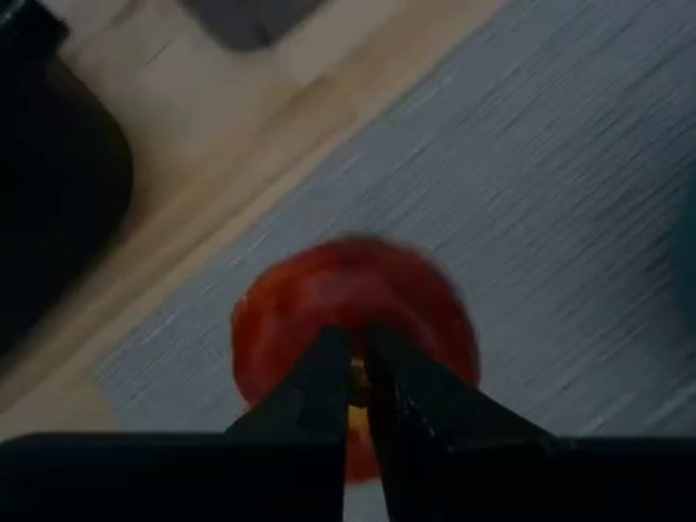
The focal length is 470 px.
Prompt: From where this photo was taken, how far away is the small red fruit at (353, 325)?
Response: Approx. 10.4 cm

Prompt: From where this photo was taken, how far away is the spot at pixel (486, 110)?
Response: Approx. 20.5 cm

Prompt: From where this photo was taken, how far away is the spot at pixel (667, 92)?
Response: Approx. 20.1 cm

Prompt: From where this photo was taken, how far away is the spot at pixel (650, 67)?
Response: Approx. 20.2 cm

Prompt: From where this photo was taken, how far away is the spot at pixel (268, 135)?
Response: Approx. 21.2 cm

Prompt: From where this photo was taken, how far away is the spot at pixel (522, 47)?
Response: Approx. 20.6 cm

